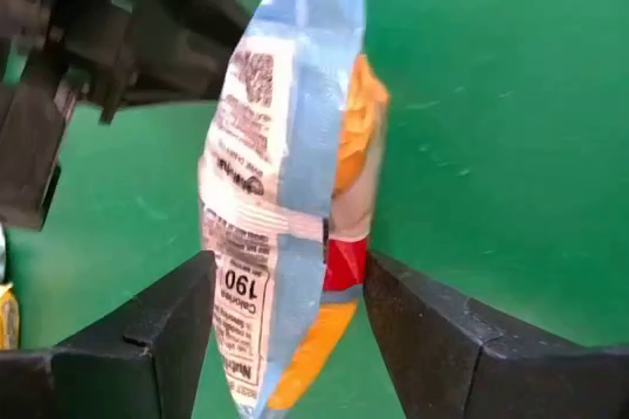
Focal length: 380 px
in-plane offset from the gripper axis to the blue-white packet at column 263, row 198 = 0.010m to the left, 0.024m up
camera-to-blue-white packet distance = 0.096m
